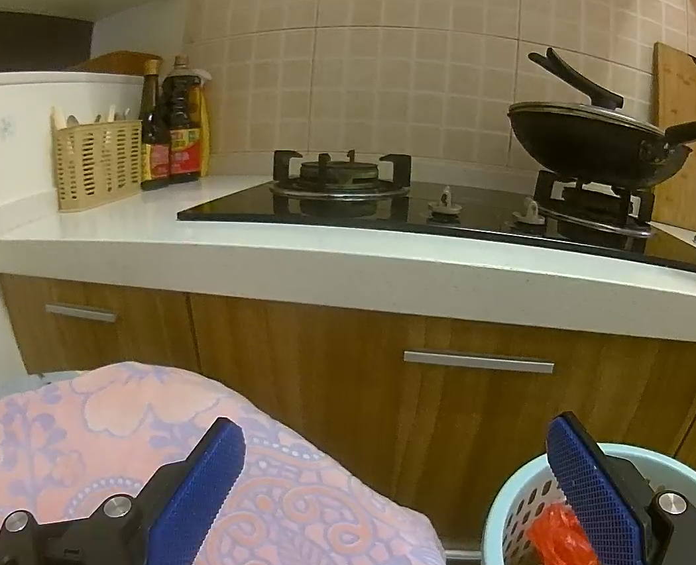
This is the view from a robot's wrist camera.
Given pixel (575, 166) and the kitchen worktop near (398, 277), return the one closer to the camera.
The kitchen worktop near (398, 277)
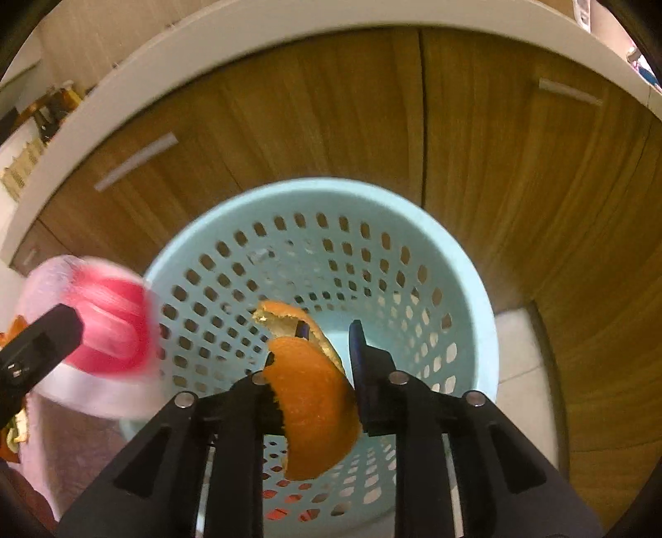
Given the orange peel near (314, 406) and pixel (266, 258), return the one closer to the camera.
The orange peel near (314, 406)
